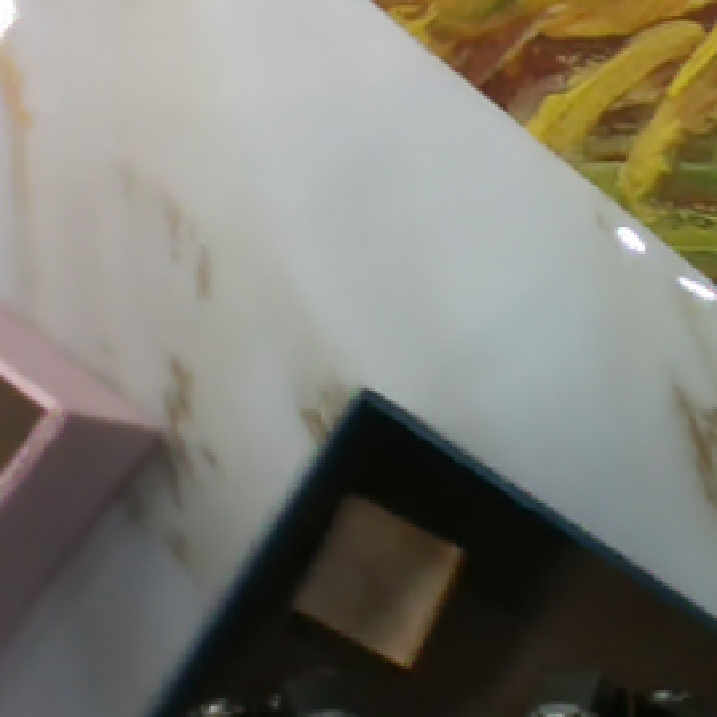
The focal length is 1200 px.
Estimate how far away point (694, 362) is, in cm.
31.5
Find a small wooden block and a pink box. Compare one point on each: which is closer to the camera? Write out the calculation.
Small wooden block: pixel (383, 571), depth: about 29.3 cm
Pink box: pixel (49, 445), depth: about 25.0 cm
Depths: 25.0 < 29.3
Closer to the camera: pink box
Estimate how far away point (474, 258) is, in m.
0.321
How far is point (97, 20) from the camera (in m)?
0.331
